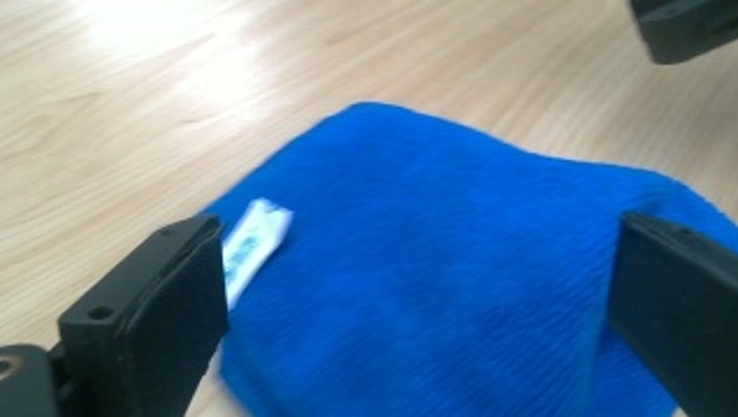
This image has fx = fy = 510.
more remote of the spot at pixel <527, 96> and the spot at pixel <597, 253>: spot at pixel <527, 96>
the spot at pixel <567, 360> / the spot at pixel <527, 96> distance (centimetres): 16.9
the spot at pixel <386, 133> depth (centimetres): 18.6
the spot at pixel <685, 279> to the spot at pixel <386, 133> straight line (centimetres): 12.3
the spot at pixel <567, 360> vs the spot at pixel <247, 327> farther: spot at pixel <247, 327>
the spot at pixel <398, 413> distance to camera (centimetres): 12.2
